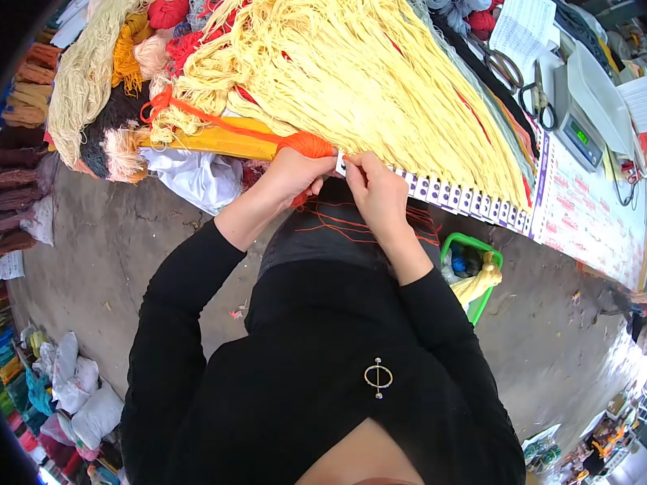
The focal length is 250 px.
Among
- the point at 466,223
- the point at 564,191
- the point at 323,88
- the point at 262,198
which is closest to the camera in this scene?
the point at 262,198

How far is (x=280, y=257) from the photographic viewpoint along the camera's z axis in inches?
18.15

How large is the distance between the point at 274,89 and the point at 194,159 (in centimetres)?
41.8

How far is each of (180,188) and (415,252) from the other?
86.6 cm

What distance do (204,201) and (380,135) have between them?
782 millimetres

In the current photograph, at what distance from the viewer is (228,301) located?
110.6 cm

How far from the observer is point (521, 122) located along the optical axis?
1.020 ft

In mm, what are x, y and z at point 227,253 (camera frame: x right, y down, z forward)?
(-130, 14, 319)

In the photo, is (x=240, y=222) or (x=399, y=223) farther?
(x=399, y=223)

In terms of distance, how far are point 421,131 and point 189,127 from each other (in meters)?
0.37

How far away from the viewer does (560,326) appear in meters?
1.12

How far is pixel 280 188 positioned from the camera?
0.28 m

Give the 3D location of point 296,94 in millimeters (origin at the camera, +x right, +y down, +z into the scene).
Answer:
(-44, -214, 313)

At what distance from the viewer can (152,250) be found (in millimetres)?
1072

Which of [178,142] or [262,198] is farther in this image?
[178,142]

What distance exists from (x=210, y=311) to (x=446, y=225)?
3.906ft

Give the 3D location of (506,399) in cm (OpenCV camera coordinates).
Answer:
(137.0, 121.0, 121.7)

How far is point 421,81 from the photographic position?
279mm

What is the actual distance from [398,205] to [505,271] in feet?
3.70

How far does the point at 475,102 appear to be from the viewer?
0.28 metres

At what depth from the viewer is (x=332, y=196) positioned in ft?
1.59

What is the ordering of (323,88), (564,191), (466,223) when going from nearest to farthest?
(323,88)
(564,191)
(466,223)

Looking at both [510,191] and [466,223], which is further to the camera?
[466,223]
